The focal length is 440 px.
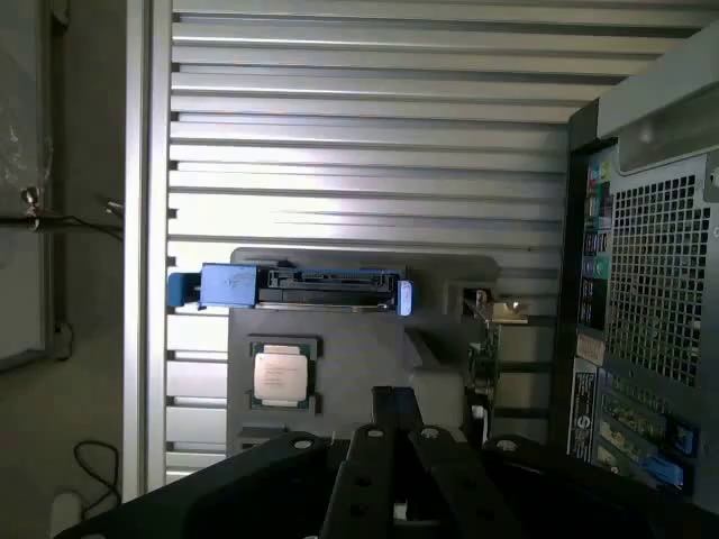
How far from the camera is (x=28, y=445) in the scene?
4.170 ft

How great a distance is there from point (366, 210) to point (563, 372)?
0.670 ft

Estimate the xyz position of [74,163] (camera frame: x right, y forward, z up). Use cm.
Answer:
(-79.2, 122.1, 31.1)

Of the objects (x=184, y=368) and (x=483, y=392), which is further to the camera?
(x=184, y=368)

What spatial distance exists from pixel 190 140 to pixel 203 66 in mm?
63

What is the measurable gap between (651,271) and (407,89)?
0.741 feet

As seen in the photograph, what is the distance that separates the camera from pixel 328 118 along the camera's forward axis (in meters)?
0.365

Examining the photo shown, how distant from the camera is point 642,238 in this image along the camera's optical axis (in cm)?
26.9

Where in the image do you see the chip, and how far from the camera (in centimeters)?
[282,374], 35.2 centimeters

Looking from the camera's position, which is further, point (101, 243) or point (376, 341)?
point (101, 243)

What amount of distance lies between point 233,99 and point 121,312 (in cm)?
107.1

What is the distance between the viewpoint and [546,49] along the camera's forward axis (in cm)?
35.6

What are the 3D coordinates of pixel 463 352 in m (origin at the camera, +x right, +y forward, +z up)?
(0.086, 0.361, -0.063)

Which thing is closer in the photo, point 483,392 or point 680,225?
point 680,225

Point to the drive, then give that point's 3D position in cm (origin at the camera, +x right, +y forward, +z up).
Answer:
(298, 288), at (-2.9, 21.3, -0.6)

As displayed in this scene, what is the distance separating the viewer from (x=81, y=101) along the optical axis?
1214 millimetres

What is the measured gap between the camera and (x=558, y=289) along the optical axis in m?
0.350

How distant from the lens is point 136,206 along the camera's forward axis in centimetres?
37.1

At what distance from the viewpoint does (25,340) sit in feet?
3.626
